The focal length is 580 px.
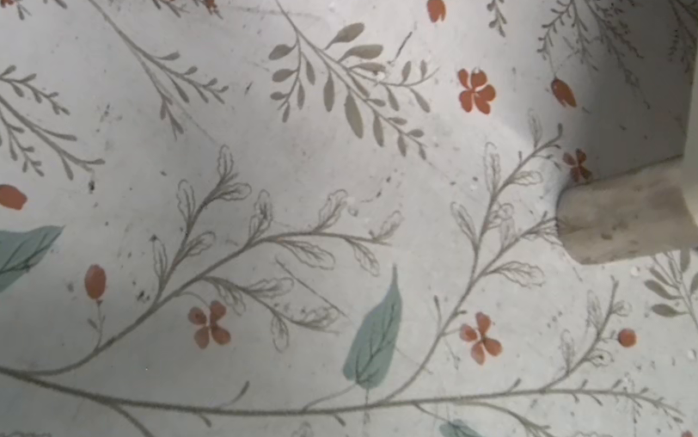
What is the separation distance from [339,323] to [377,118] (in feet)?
0.211

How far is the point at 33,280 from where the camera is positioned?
13.6cm

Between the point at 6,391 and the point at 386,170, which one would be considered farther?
the point at 386,170

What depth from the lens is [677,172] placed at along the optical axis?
0.635 ft

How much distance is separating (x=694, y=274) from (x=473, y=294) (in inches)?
3.80

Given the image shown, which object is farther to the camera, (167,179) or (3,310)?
(167,179)

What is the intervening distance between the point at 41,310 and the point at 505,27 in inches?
7.46

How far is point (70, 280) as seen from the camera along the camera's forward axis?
0.140 meters

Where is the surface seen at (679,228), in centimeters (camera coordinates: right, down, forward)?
(8.8, 0.1, 19.6)

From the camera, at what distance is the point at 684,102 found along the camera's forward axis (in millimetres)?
274

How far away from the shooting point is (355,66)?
0.199m

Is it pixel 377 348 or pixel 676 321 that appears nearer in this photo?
pixel 377 348

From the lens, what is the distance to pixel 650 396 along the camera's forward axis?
0.230 m

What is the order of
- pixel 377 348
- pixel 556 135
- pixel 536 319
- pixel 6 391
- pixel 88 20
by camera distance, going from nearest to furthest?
pixel 6 391
pixel 88 20
pixel 377 348
pixel 536 319
pixel 556 135

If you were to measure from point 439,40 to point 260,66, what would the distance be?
0.071m

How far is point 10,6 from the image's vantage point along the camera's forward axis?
14.4 cm

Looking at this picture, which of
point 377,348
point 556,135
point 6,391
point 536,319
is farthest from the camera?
point 556,135

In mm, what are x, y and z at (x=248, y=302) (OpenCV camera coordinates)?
(-29, 22, 164)

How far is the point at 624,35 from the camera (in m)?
0.267

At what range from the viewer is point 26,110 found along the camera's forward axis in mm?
141

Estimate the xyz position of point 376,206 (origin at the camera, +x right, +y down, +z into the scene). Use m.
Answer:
(0.007, -0.004, 0.192)

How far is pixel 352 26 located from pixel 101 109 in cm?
9.2

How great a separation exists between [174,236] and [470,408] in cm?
10.0
